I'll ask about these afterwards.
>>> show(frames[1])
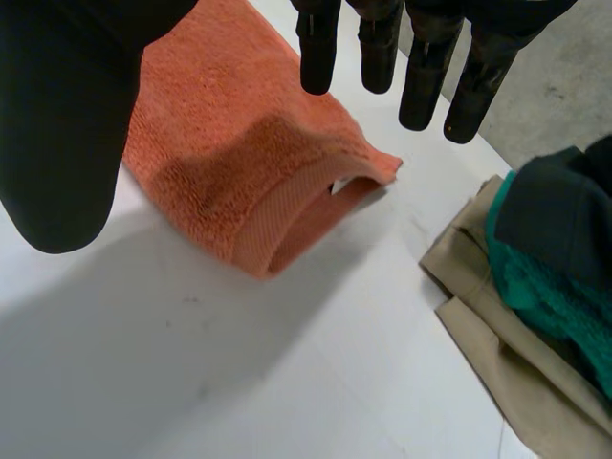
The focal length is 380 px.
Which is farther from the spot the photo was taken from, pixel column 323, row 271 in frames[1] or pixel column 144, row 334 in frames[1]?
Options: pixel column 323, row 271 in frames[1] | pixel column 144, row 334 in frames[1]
pixel column 323, row 271 in frames[1]
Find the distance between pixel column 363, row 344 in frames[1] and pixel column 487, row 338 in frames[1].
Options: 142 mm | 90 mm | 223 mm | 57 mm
90 mm
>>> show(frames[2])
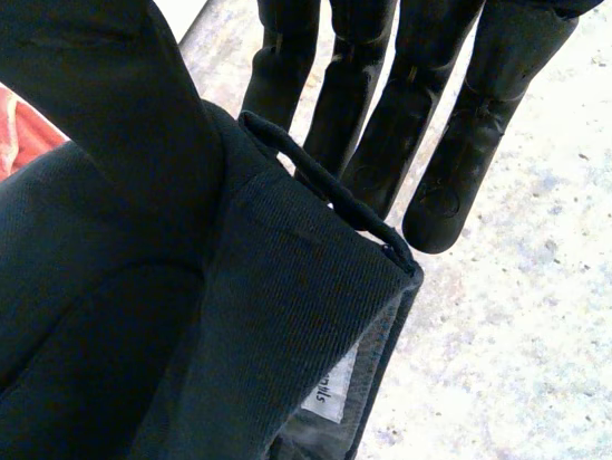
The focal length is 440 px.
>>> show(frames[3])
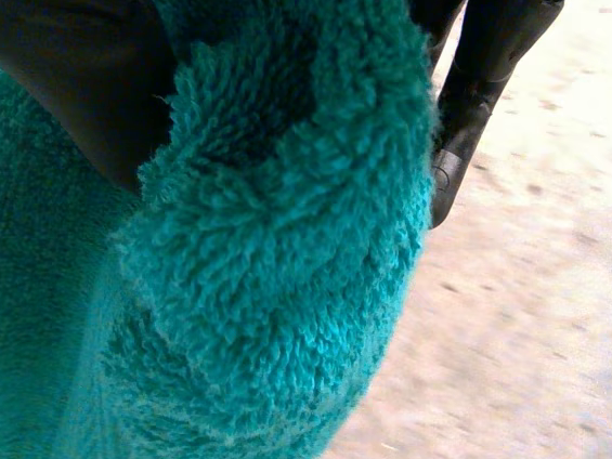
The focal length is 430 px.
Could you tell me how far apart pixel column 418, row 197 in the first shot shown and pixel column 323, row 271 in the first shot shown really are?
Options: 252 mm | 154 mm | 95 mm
154 mm
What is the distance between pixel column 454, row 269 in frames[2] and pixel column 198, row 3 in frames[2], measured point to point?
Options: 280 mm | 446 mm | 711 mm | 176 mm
711 mm
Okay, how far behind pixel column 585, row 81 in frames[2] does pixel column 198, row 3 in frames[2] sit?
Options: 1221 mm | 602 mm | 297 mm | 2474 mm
297 mm
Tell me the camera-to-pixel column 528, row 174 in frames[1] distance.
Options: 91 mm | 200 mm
200 mm
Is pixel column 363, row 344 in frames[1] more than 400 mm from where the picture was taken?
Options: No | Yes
No
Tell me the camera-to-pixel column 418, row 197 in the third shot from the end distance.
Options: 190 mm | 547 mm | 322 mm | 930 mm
322 mm
